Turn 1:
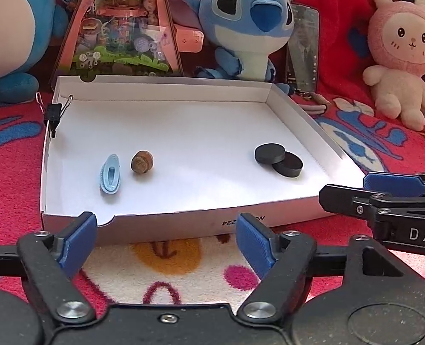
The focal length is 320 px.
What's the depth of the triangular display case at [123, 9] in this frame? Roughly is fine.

About 0.35 metres.

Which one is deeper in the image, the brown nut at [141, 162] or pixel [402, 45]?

Pixel [402, 45].

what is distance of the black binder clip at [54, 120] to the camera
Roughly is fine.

About 0.26 metres.

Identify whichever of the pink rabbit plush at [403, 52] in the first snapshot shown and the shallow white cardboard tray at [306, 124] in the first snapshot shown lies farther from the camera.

The pink rabbit plush.

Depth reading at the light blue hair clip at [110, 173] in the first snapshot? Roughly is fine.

About 0.27 metres.

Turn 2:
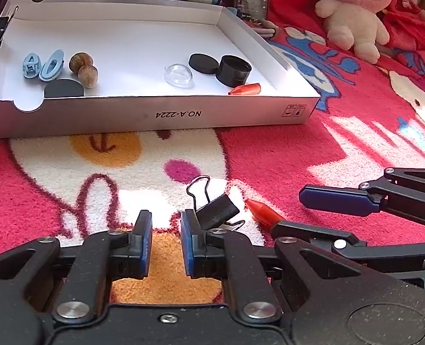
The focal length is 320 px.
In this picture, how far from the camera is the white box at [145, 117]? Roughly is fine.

About 0.23 metres.

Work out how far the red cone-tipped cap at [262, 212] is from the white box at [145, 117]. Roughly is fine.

About 0.11 metres.

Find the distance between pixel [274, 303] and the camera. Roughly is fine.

About 0.07 metres.

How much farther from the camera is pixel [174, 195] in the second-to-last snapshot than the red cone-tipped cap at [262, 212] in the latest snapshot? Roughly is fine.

0.06 metres.

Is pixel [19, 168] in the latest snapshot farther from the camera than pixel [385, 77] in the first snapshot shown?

No.

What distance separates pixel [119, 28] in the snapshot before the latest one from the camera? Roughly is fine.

About 0.36 metres.

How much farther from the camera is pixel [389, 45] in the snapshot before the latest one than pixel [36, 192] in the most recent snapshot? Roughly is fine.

0.35 metres.

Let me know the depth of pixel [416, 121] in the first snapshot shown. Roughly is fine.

About 0.53 metres.

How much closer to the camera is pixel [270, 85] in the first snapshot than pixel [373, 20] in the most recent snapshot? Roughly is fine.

0.10 metres.

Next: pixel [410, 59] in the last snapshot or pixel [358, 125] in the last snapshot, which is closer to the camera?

Pixel [358, 125] in the last snapshot.

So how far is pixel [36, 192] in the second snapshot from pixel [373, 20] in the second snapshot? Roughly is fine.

About 0.67 metres.

